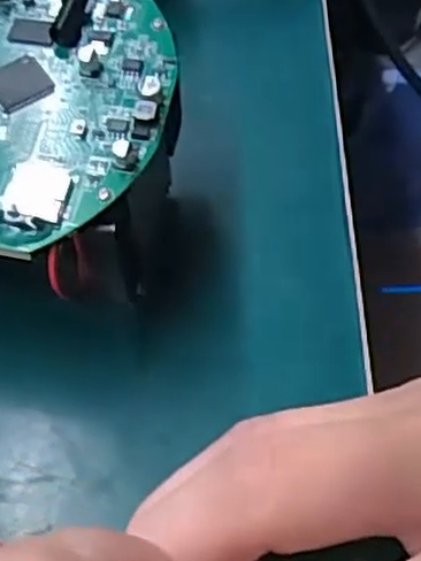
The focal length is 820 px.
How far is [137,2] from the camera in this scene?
22.4 cm

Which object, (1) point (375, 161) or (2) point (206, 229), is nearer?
(2) point (206, 229)

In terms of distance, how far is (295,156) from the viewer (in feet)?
0.93

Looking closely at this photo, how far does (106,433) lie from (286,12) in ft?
0.58

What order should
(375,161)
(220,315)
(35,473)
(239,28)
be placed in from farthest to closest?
(375,161), (239,28), (220,315), (35,473)

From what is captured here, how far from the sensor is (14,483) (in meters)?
0.23

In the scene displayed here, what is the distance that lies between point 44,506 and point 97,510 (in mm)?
15

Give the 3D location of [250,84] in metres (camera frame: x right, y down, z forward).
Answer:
(0.014, -0.071, 0.298)

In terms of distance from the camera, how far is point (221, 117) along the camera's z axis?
290 mm

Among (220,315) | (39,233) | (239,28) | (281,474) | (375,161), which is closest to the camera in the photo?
(281,474)

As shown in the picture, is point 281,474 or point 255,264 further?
point 255,264

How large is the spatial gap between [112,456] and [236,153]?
11.4 cm

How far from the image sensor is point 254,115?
0.956 ft

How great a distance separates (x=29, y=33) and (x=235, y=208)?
0.09m

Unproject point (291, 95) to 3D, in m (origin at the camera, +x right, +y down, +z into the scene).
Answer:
(0.029, -0.066, 0.296)

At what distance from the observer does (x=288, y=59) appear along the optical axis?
0.997 ft

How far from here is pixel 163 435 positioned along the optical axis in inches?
9.15

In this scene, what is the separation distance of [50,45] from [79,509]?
0.13 metres

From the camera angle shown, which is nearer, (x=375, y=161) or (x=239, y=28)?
(x=239, y=28)

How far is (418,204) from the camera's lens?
102.9 centimetres

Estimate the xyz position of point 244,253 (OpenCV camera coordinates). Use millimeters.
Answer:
(11, -9, 268)

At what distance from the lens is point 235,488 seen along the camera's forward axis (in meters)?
0.12
